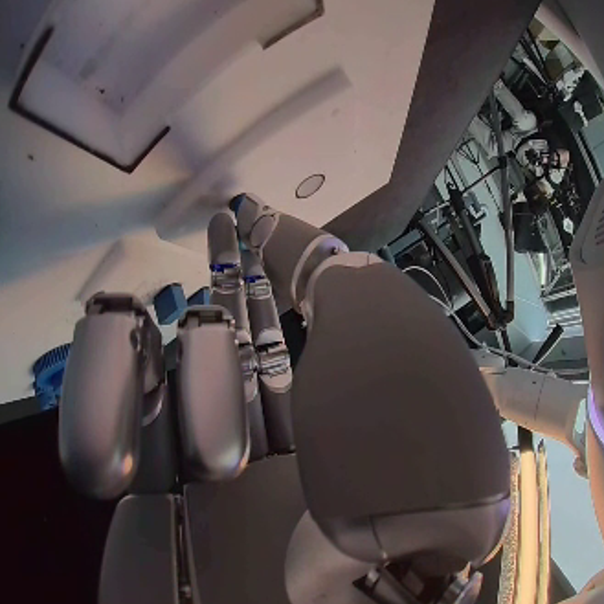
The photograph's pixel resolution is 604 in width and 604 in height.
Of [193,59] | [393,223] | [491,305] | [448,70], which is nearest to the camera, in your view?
[193,59]

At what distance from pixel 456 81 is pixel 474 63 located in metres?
0.02

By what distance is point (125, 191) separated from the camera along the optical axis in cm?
8.5

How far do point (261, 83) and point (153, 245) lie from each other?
90 mm

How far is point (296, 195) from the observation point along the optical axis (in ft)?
0.54

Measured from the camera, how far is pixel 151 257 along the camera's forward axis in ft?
0.43

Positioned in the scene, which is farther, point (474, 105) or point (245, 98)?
point (474, 105)

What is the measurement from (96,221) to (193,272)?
3.48 inches

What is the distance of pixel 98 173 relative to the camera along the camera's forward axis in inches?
2.72

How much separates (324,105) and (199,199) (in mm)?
71

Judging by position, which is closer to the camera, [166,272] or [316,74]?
[316,74]

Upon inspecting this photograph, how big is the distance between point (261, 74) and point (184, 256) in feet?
0.34

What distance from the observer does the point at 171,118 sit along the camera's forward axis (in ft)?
0.19

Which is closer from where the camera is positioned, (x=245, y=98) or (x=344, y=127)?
(x=245, y=98)

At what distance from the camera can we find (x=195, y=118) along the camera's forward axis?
0.08 meters

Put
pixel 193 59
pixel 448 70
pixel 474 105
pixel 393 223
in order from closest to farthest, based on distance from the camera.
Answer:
pixel 193 59 → pixel 448 70 → pixel 474 105 → pixel 393 223

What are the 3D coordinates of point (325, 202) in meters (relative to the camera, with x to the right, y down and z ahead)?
(0.020, -0.069, 0.207)

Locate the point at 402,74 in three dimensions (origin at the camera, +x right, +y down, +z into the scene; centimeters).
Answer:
(5.7, -10.5, 11.1)

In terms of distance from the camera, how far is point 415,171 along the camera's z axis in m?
0.27

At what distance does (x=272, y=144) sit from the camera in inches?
4.26

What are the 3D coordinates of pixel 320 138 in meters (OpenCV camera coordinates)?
(0.010, -0.072, 0.125)

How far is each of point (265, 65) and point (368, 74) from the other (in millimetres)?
58

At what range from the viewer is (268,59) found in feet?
0.24
